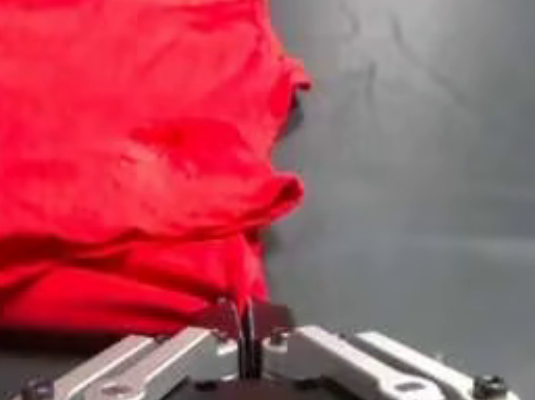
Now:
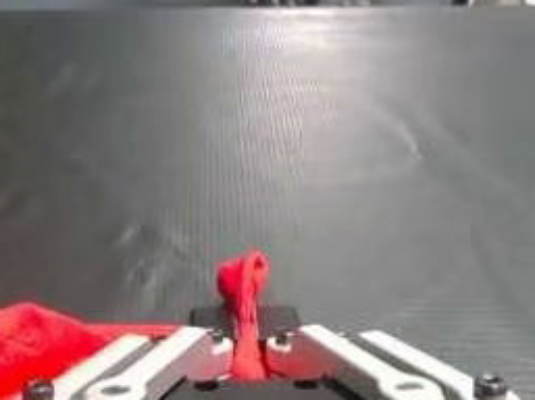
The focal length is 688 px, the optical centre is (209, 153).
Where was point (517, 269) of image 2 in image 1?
[387, 96]
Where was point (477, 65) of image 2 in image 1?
out of view
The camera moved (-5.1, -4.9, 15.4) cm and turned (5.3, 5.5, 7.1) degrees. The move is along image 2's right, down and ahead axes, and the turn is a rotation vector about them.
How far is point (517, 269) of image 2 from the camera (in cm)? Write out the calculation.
In image 1: (387, 96)
Lens distortion: small
Without the rotation = (387, 96) rotated by (-5.3, -5.5, -7.1) degrees = (313, 143)
Disparity in x = 313 − 517 = -204 px
Pixels from centre = 313 − 209 = 104 px
Depth = (focal length × move right − pixels from centre × move ahead) ÷ disparity = (688 × (-5.1) − 104 × 15.4) ÷ (-204) = (-3508.8 − 1601.6) ÷ (-204) = -5110.4 ÷ (-204) = 25.1 cm
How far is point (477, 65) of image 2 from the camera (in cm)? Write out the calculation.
In image 1: out of view, so can't triangulate
Depth by eye ≈ 40.4 cm
